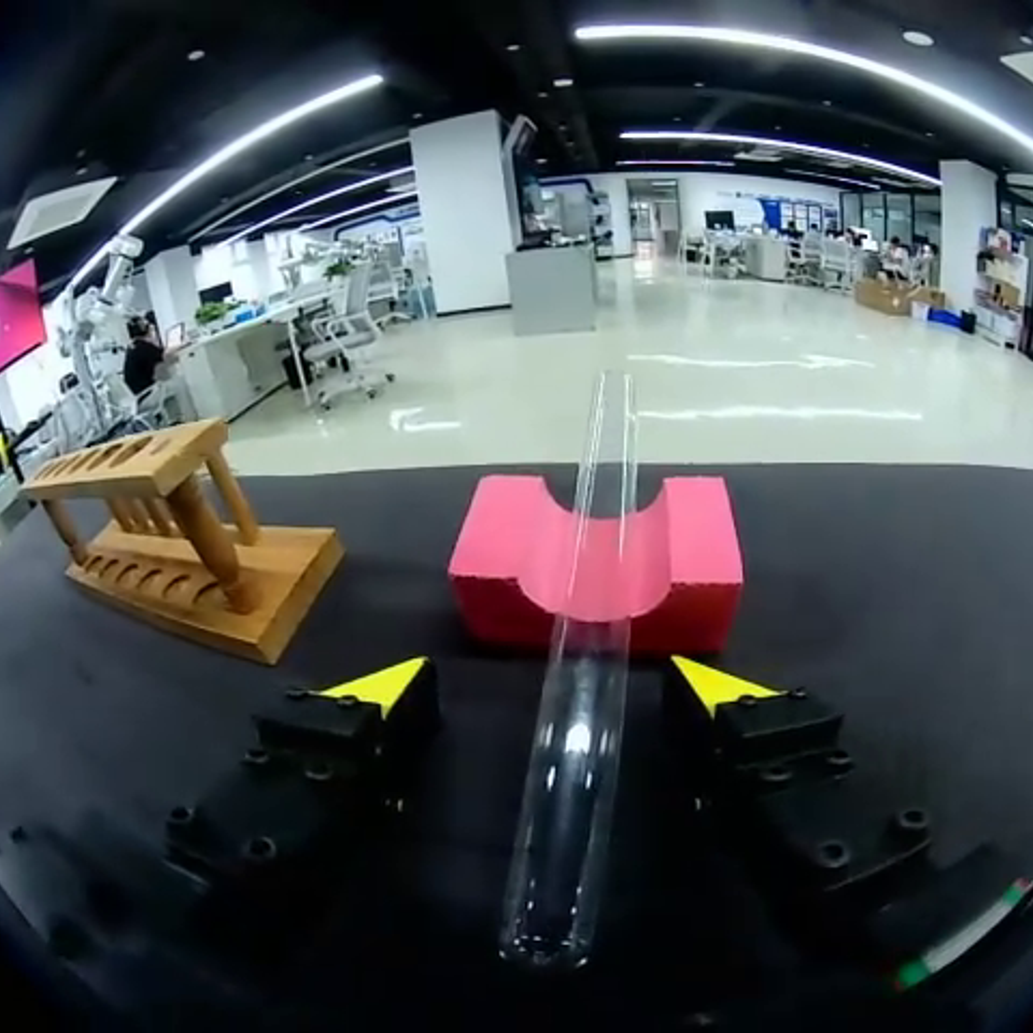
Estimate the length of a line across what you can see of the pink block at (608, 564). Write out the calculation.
Actual size: about 8.0 cm
Endpoints: (450, 563), (741, 566)
Apparent size = sqrt((741 - 450)^2 + (566 - 563)^2) = 291 px
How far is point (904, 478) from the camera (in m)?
0.200
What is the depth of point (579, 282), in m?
3.391
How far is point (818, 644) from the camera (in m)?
0.128
